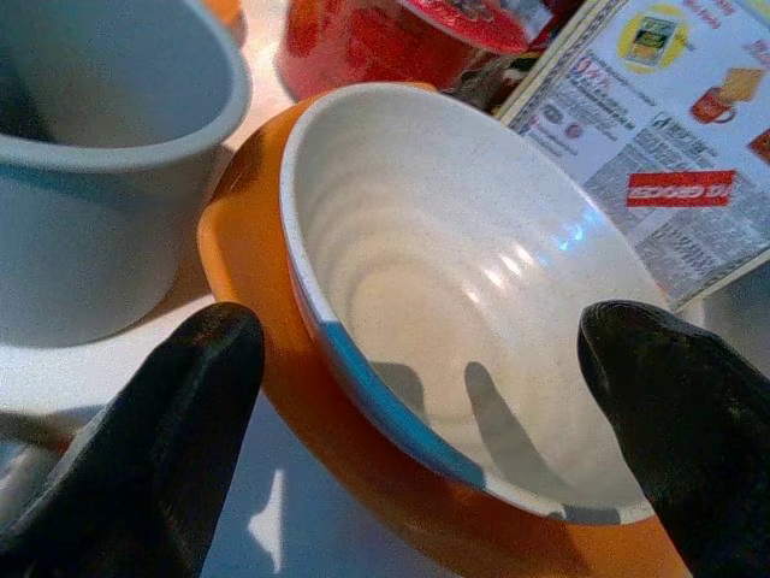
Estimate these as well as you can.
As the camera sees it, how much left or right, up or down, and forward or back does the white bowl at (450, 255) need to travel to get to the mug at (710, 107)? In centimeters, please. Use signs: + is left and up and forward. Format: JSON
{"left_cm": -10.4, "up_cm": 5.9, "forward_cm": -0.2}
In image coordinates, must the small orange plate at (472, 532) move up or down to reach the white bowl at (450, 255)? Format: JSON
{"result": "up"}
With the small orange plate at (472, 532) as the goal, is the required motion of the mug to the left or to the right in the image? Format: JSON
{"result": "left"}
Is the width of the mug shorter than 3 cm? Format: JSON
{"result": true}
Is the small orange plate at (472, 532) supposed to come closer to the camera or go farther from the camera to get to the white bowl at (450, 255)? Format: JSON
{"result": "farther"}
